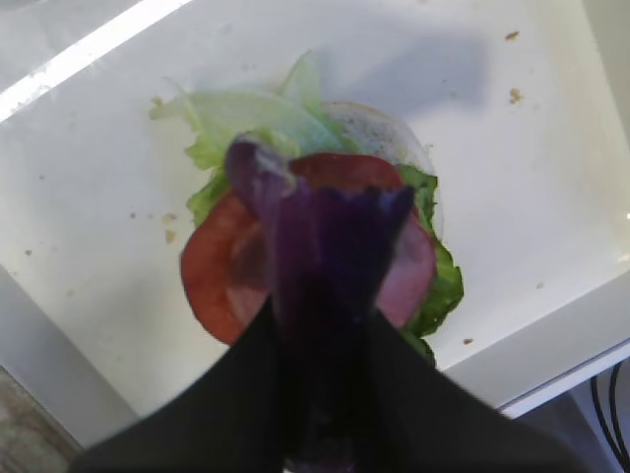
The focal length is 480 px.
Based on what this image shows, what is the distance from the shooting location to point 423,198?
166 millimetres

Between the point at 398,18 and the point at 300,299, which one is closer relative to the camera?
the point at 300,299

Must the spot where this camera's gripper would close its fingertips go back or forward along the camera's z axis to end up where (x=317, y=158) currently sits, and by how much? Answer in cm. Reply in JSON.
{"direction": "forward", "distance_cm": 2.9}

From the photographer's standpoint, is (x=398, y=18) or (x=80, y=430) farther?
(x=80, y=430)

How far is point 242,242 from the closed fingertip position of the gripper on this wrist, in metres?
0.038

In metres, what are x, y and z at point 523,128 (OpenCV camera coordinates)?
(0.079, -0.032, 0.184)

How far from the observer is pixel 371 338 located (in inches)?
3.59

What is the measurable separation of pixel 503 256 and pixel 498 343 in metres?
0.042

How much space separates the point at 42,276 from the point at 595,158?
0.218 meters

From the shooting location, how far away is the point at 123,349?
0.651 feet

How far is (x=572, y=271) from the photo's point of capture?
208 mm

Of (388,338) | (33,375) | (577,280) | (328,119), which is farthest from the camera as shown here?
(577,280)

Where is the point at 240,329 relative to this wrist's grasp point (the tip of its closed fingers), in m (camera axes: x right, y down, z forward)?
(-0.025, 0.009, 0.035)

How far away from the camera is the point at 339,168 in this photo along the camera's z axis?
0.483ft

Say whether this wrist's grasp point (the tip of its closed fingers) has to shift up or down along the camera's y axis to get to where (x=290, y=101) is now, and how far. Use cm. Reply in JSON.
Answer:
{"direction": "up", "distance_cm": 6.5}

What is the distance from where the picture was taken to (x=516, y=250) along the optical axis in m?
0.202

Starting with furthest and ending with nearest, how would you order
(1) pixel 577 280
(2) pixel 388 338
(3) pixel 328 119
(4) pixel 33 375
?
1. (1) pixel 577 280
2. (4) pixel 33 375
3. (3) pixel 328 119
4. (2) pixel 388 338

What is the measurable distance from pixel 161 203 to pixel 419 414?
0.453ft

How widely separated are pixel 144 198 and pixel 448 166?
0.378 feet

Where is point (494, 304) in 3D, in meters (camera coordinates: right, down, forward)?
(0.077, 0.039, 0.210)

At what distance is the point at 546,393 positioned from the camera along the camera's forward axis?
0.201 m

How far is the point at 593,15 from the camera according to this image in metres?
0.172

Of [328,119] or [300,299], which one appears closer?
[300,299]

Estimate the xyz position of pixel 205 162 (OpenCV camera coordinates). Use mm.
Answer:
(-36, -17, 157)

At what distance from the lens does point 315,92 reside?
15.9cm

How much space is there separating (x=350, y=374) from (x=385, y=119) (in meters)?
0.099

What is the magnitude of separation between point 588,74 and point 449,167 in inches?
2.36
